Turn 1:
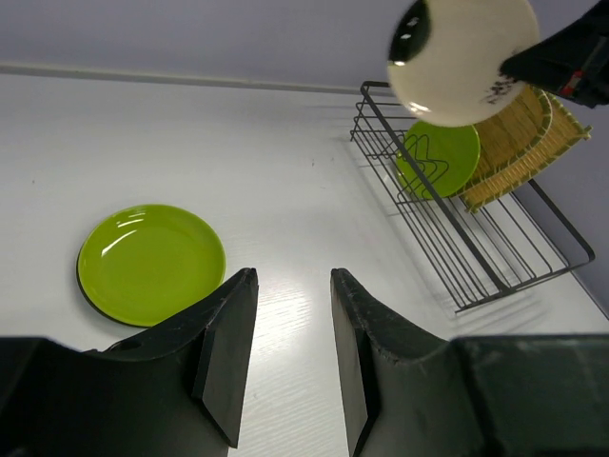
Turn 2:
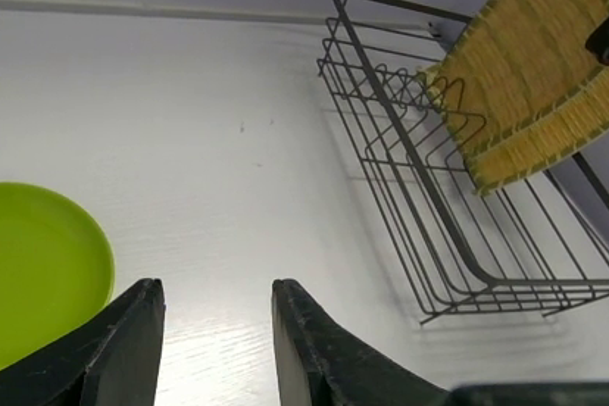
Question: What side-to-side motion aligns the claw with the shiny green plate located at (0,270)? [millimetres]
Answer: 167 mm to the left

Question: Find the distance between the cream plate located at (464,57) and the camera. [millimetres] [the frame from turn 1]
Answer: 392 mm

